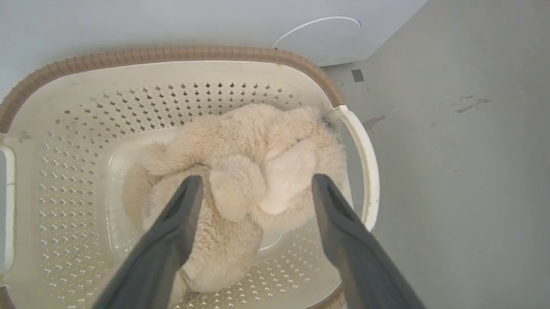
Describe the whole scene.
A cream plastic basket with a brown rim sits on a grey floor, holding soft, fluffy beige items. Two dark gripper fingers reach in from the bottom of the view. A white surface with a curved line on it stands behind the basket.
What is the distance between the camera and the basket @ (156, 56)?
237 mm
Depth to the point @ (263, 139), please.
255 mm
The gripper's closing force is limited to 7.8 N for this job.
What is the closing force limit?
7.8 N
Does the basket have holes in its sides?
Yes, many small holes.
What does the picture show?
A gripper is held above a cream-coloured laundry basket with fluffy beige plush items inside.
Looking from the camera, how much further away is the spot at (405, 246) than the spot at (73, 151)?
120 mm
